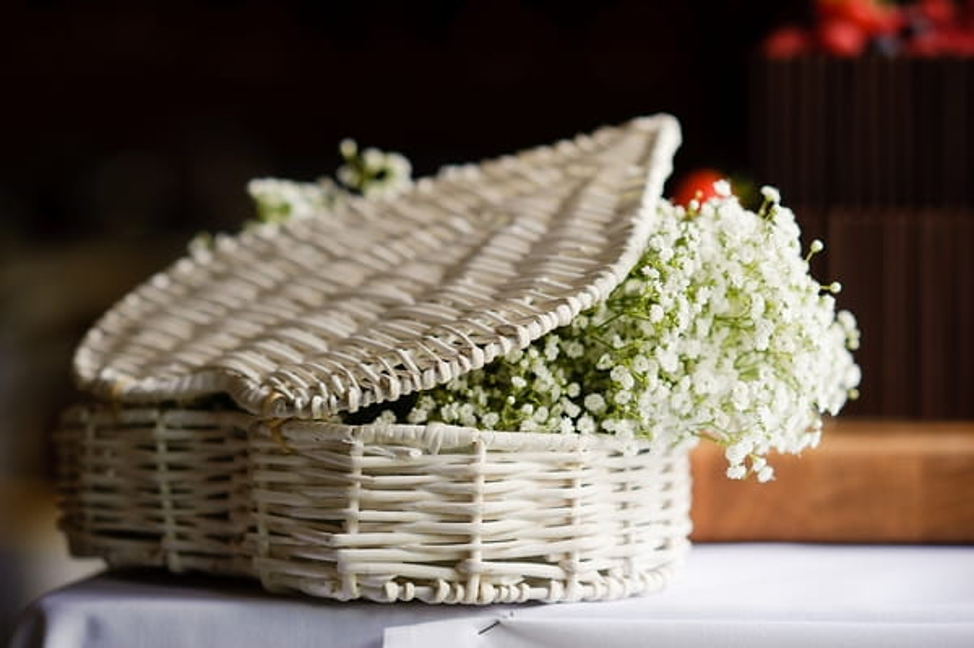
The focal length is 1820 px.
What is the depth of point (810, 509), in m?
0.883
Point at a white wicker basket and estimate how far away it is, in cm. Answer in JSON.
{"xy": [364, 354], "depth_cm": 74.0}
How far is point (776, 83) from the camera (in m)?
1.044
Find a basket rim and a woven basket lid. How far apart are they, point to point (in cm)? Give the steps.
Basket rim: pixel (353, 432), depth ≈ 72.3 cm
Woven basket lid: pixel (392, 281), depth ≈ 83.1 cm
Offset in the image plane ≈ 6.3 cm
Depth offset = 83.1 - 72.3 = 10.8 cm
Straight-line distance = sqrt(offset in the image plane^2 + depth offset^2) = sqrt(6.3^2 + 10.8^2) = 12.5 cm
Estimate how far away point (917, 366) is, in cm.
100.4
